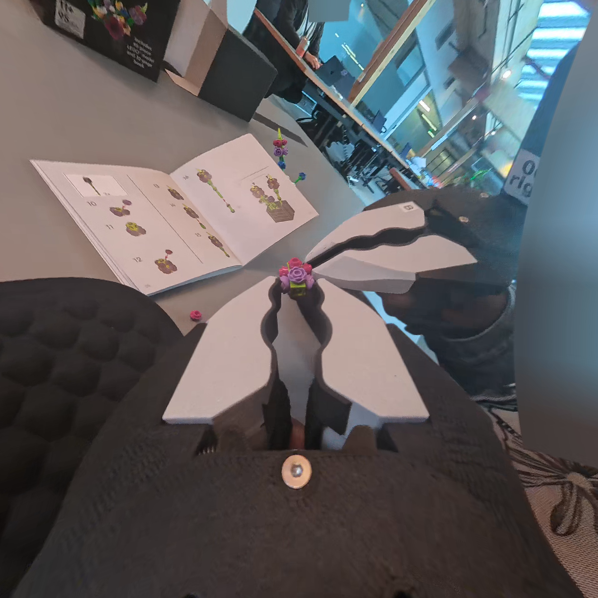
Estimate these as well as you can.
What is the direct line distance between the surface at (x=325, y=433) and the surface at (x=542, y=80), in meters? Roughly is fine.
7.06 meters
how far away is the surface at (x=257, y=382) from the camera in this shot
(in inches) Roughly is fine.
3 inches
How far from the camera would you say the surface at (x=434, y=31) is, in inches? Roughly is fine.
179 inches
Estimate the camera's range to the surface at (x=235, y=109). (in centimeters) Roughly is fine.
47 centimeters
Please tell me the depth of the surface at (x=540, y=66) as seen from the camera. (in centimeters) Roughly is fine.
433 centimeters
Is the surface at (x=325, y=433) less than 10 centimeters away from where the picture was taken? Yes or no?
No
